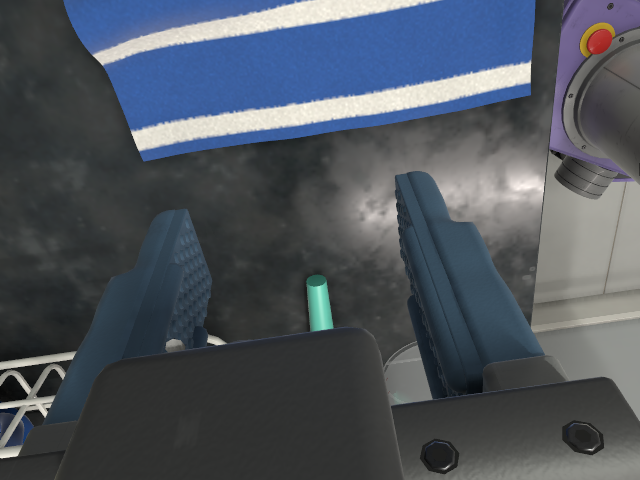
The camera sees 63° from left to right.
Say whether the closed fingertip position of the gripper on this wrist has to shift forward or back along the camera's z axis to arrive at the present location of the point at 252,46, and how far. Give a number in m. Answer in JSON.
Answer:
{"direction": "forward", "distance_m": 0.100}

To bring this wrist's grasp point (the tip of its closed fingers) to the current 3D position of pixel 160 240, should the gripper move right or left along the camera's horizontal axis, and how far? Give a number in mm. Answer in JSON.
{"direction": "left", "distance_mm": 36}

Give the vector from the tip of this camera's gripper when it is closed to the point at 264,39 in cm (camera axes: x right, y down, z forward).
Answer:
(-2.1, -9.6, 9.8)

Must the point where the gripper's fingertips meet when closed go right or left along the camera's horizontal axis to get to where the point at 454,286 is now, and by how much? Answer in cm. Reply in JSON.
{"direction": "right", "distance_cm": 3.4}

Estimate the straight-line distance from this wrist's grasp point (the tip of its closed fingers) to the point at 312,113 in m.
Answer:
0.136

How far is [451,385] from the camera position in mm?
90

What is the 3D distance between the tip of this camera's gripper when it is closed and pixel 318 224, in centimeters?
16.5

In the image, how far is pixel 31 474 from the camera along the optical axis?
7.3 cm

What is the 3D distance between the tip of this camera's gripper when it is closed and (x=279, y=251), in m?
0.177

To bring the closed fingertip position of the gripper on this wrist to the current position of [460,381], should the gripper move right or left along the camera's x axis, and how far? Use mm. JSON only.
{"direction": "right", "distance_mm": 30}

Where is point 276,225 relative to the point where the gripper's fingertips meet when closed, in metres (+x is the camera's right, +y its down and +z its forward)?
(-0.020, -0.006, 0.164)

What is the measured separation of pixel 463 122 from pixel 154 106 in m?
0.168

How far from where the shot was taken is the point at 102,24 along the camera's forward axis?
0.233m

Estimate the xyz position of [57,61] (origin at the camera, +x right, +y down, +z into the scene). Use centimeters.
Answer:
(-13.2, -9.0, 26.2)

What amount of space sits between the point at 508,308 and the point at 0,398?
1.410 ft

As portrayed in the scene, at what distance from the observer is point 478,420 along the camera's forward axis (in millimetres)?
69

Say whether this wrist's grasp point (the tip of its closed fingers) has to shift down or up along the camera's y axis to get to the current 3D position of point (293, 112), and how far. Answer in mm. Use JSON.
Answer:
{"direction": "up", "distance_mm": 65}

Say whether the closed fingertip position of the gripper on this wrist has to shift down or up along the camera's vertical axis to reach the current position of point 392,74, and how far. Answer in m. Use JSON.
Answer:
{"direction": "up", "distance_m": 0.082}

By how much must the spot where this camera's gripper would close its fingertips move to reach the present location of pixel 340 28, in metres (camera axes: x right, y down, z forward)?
(0.017, -0.101, 0.097)

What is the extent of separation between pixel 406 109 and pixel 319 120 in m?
0.047
